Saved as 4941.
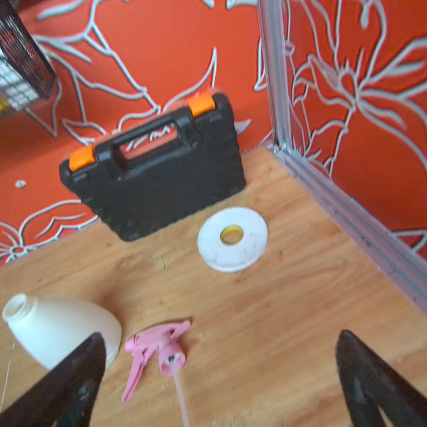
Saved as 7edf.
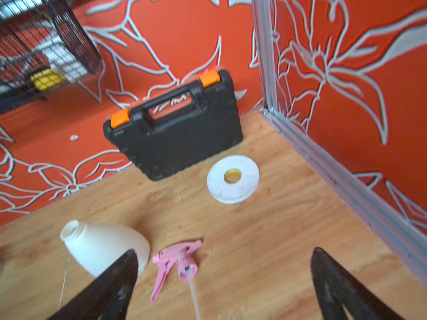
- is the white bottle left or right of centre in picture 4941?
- Left.
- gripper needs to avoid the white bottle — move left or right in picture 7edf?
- Right.
